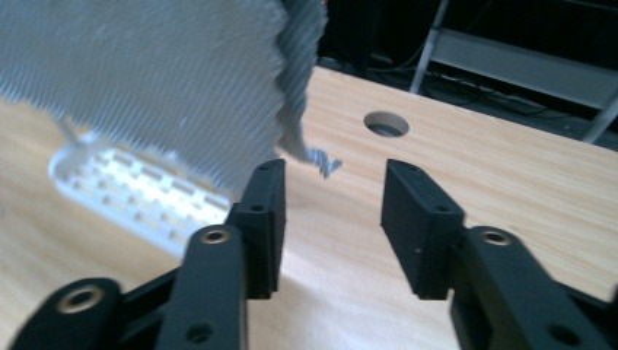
Calculate the distance from point [235, 271] to point [104, 270]. In centimetres, please.
=> 19.0 cm
How far apart are point [526, 21] and point [105, 183] in real space, point to point (centimetres)?
=> 182.5 cm
Please determine how far apart point [464, 274] and point [306, 130] are. In centimetres, please.
=> 26.9 cm
How much deeper does point [104, 270] sit in the image than point [464, 274] (centimetres)?
=> 13.3 cm
Distance of point [526, 21] from camera < 200 cm? Return a boolean.
=> true
